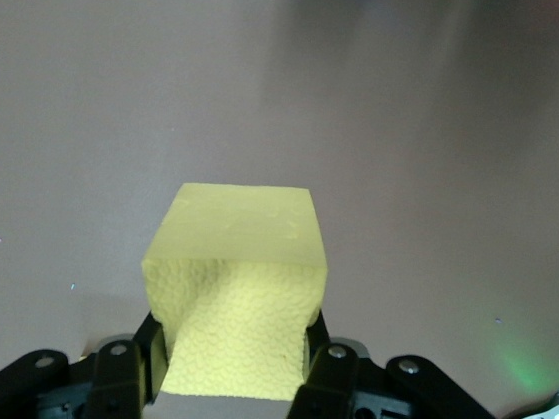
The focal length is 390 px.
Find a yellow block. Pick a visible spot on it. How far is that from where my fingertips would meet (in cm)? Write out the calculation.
Where the fingertips would meet: at (237, 329), depth ~ 16.4 cm
Yellow block: at (235, 271), depth ~ 12.8 cm
Forward = object depth - fingertip depth = 12.8 - 16.4 = -3.6 cm
Right of the fingertips ~ 0.2 cm
Down from the fingertips ~ -3.3 cm
Straight-line distance = sqrt(forward**2 + right**2 + down**2) = sqrt((-3.6)**2 + 0.2**2 + (-3.3)**2) = 4.9 cm
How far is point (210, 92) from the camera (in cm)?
36.0
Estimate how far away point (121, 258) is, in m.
0.419
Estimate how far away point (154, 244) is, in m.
0.134
